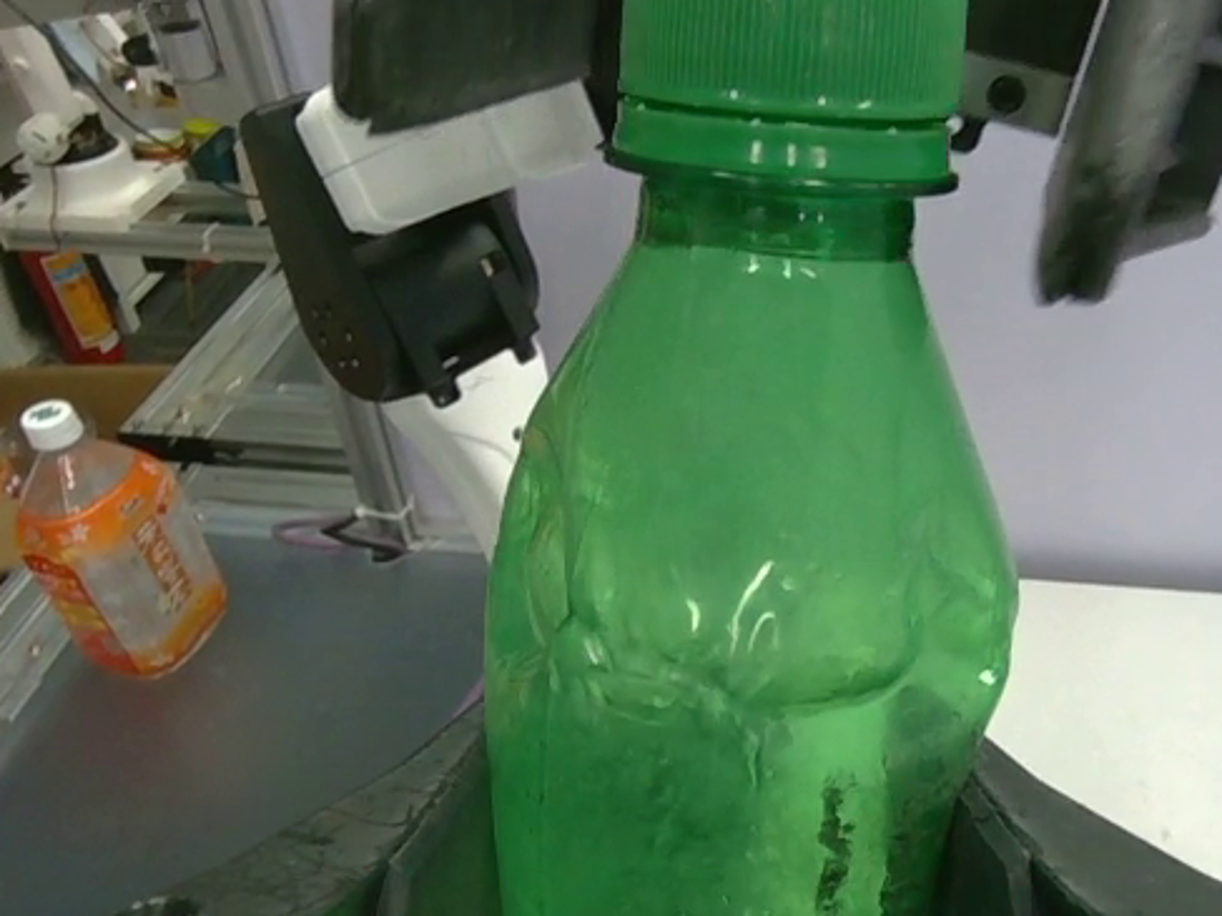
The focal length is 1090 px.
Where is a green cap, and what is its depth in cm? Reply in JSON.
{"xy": [786, 76], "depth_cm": 8.7}
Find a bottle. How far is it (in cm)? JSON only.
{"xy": [756, 585], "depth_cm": 9.5}
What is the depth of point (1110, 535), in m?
0.831
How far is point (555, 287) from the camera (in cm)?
74.1
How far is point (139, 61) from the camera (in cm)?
113.1
